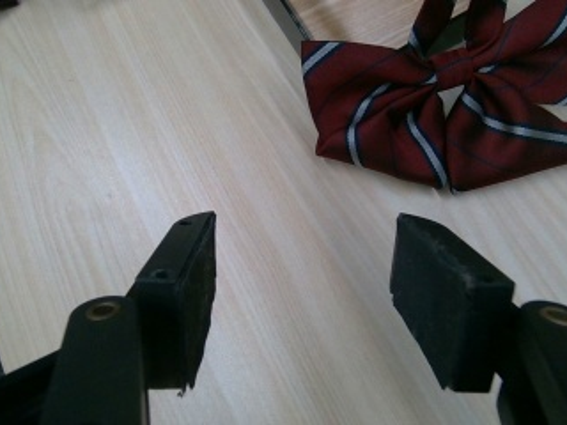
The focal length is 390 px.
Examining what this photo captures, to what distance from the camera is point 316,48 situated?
0.570 feet

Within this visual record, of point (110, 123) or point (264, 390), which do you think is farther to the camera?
point (110, 123)

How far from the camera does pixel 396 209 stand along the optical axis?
205 millimetres

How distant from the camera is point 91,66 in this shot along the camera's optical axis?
0.23 metres

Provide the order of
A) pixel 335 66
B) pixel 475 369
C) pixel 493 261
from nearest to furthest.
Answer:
pixel 475 369 < pixel 335 66 < pixel 493 261

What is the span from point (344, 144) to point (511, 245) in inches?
3.86

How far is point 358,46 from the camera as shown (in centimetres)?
17.1

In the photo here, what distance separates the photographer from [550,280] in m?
0.19

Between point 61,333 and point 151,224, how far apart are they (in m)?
0.08

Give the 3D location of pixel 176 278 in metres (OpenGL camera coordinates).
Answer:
(-0.020, -0.012, -0.070)

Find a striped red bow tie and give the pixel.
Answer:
[450,114]

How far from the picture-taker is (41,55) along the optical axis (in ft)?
0.79

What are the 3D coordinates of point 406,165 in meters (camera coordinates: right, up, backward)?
(0.061, 0.023, -0.193)

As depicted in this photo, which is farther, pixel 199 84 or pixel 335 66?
pixel 199 84

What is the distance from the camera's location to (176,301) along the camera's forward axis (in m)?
0.07

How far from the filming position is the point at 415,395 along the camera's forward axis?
0.19m

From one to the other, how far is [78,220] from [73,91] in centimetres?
8.3

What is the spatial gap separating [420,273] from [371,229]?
4.54 inches
